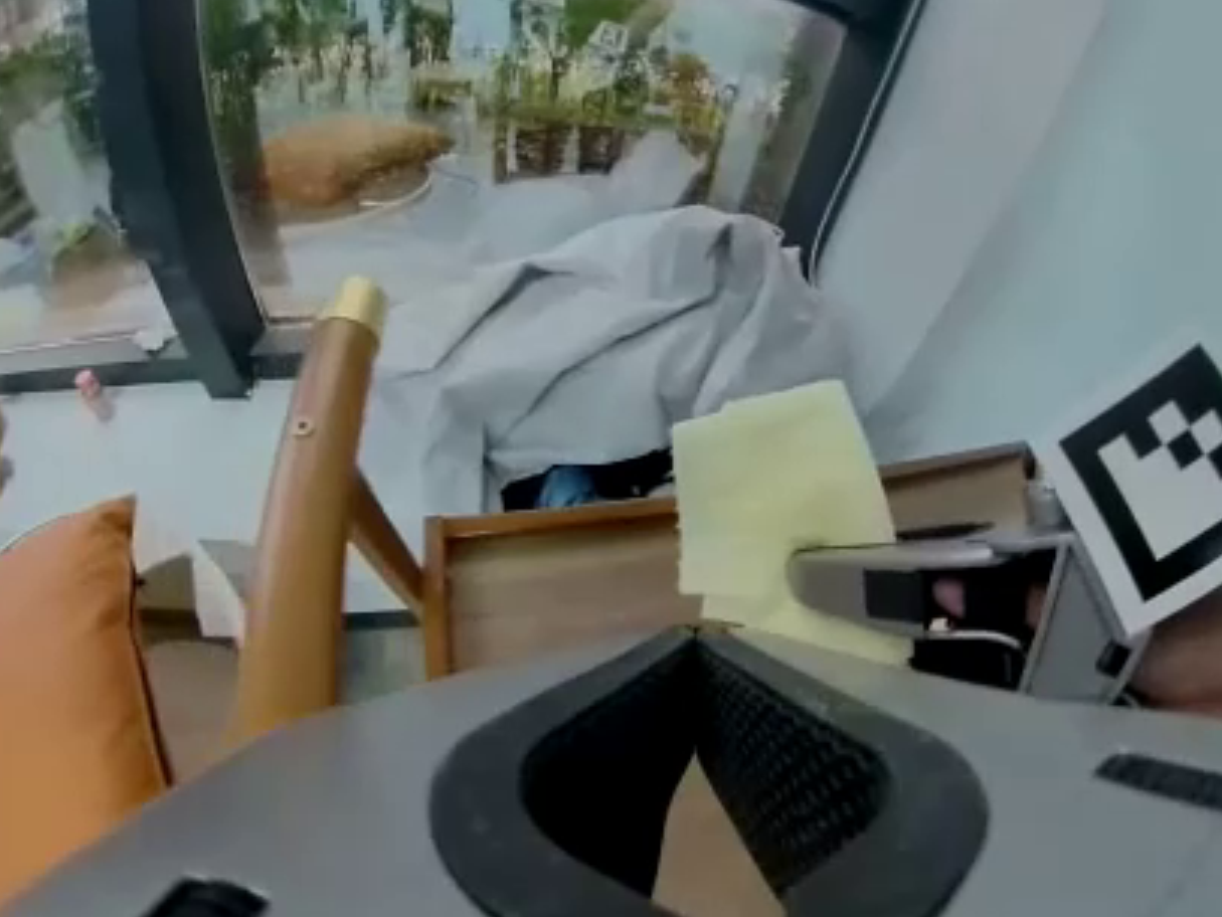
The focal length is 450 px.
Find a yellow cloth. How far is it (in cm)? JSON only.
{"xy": [776, 478], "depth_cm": 20.5}
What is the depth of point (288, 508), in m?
0.11
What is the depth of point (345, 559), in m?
0.12
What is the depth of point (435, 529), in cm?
23.1
